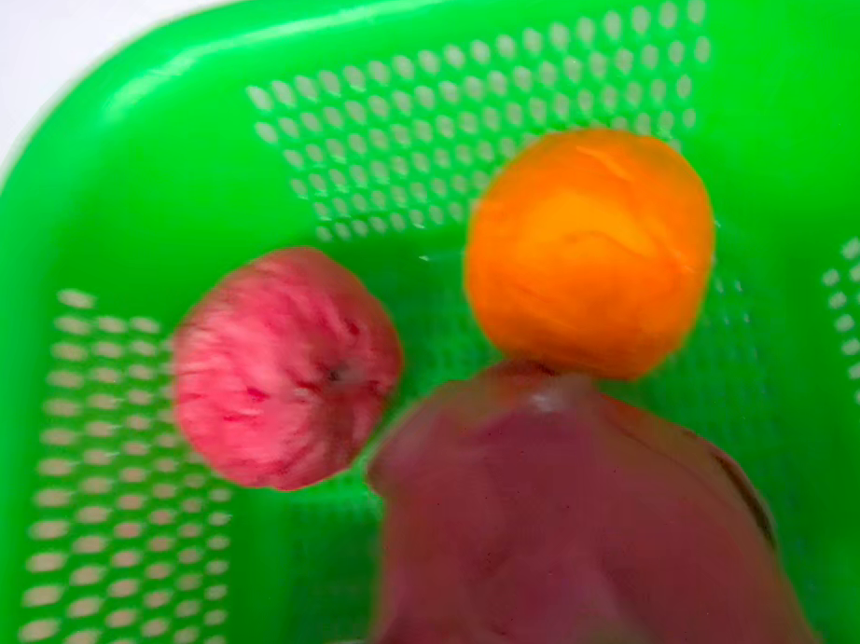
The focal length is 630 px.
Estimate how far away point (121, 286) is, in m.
0.188
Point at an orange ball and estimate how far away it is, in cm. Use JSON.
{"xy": [590, 226], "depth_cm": 16.3}
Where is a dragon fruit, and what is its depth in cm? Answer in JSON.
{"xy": [590, 617], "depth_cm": 11.8}
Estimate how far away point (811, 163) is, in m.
0.190
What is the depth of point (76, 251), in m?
0.175
